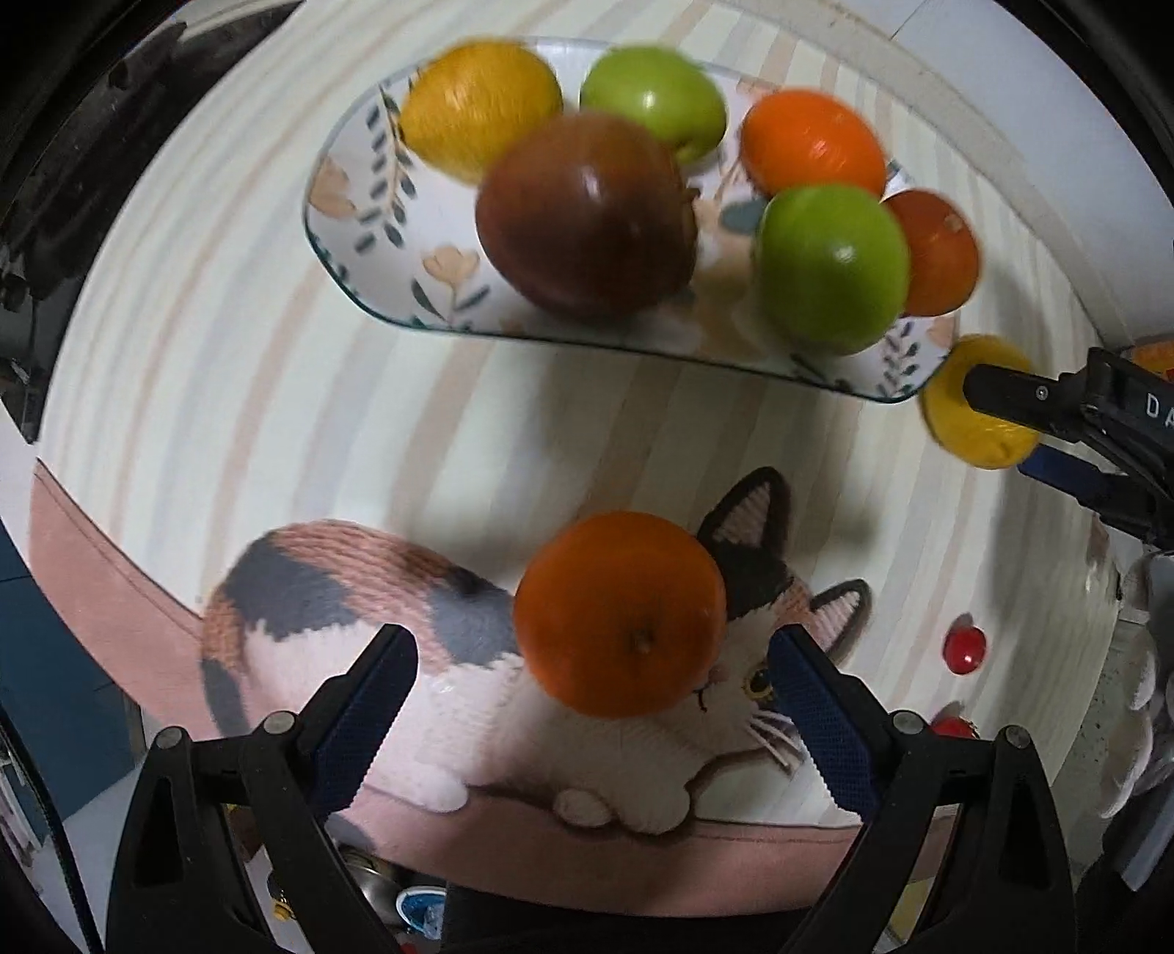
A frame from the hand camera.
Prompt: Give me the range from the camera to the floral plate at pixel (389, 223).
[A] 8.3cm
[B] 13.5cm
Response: B

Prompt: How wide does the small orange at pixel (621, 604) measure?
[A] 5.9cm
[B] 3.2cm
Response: A

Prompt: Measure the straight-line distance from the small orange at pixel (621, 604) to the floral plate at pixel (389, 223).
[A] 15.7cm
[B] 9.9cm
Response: A

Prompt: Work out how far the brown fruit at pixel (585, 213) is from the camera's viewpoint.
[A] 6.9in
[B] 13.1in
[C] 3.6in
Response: C

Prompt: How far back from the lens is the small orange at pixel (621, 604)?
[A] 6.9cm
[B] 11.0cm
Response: B

